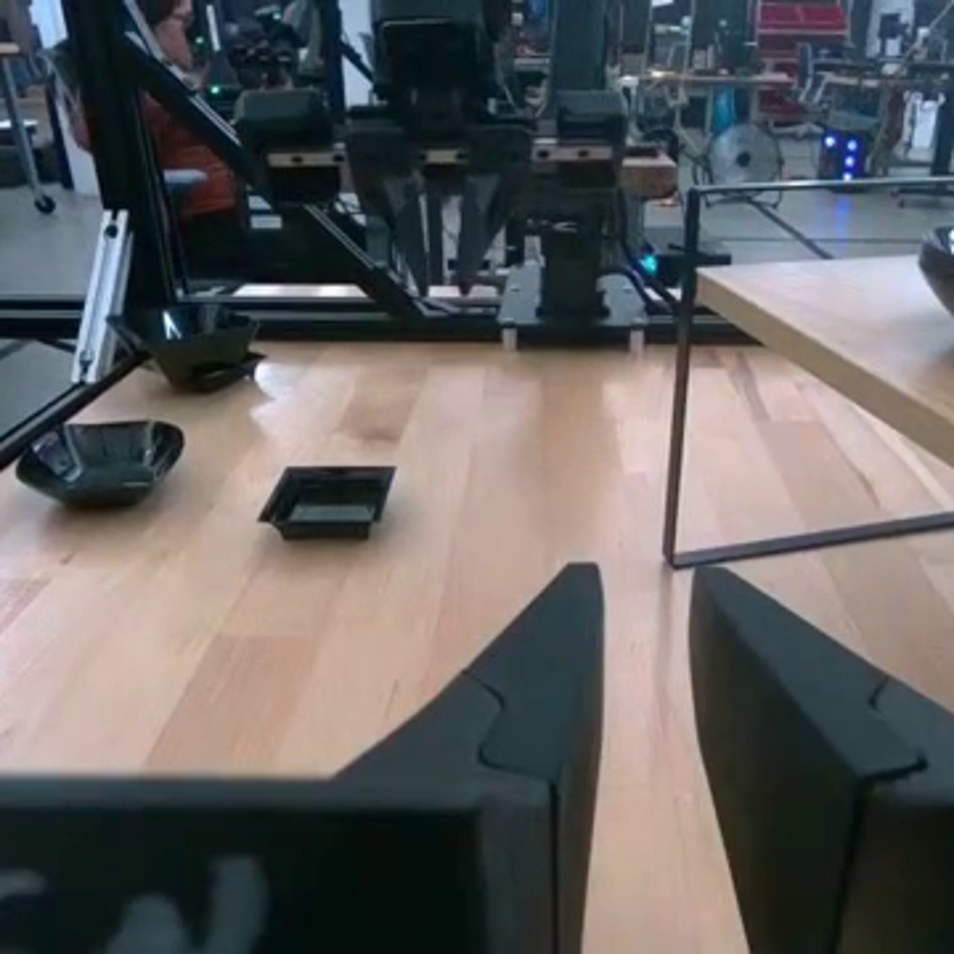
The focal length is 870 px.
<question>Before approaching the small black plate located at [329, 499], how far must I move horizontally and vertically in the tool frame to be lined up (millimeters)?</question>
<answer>left by 156, down by 144</answer>
